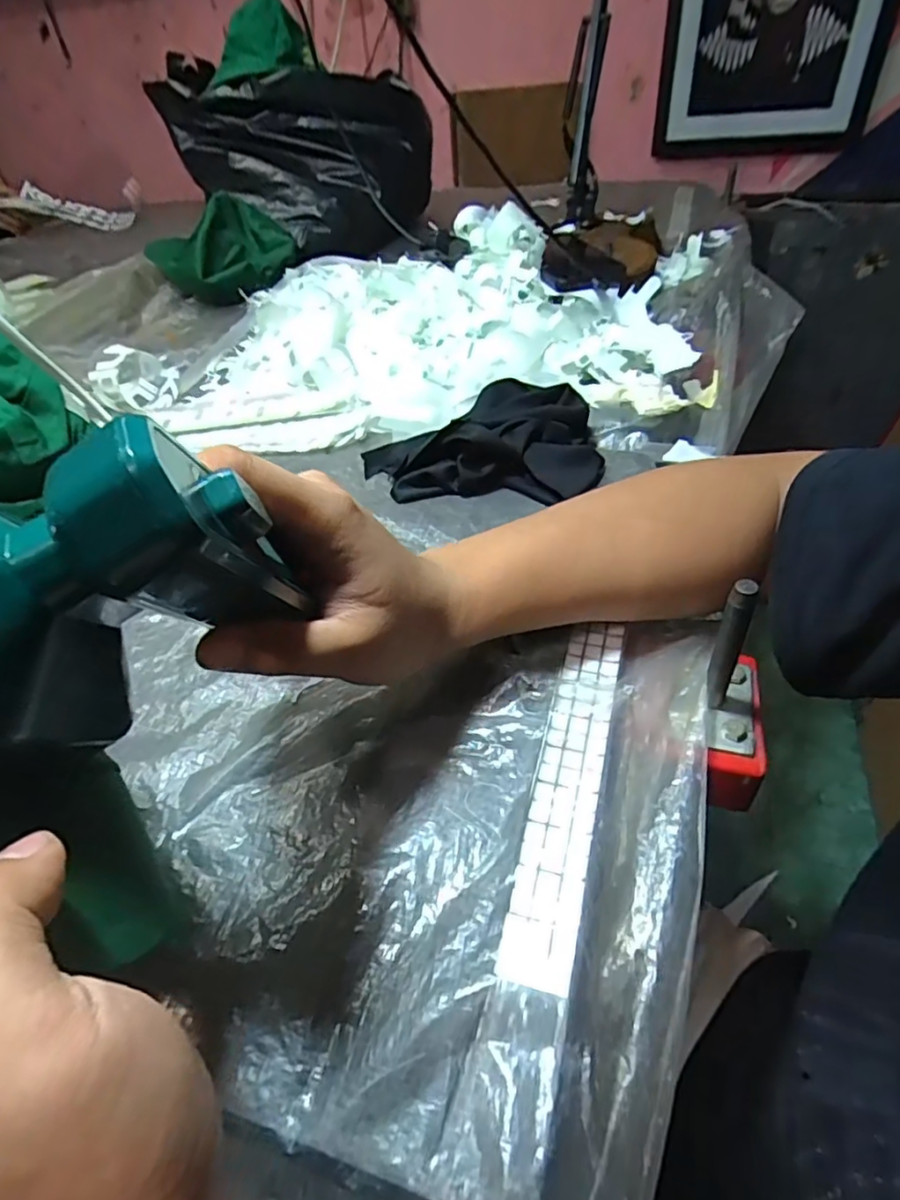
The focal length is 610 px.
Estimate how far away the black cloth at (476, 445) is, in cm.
49.4
